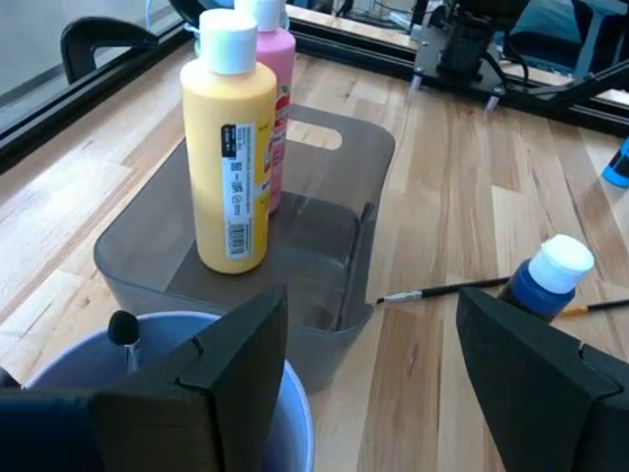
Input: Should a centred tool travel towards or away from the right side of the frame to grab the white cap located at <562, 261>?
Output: Towards
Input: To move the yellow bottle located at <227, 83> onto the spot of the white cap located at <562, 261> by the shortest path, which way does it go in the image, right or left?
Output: Right
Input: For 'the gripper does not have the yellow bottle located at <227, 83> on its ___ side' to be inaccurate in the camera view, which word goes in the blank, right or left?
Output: Left
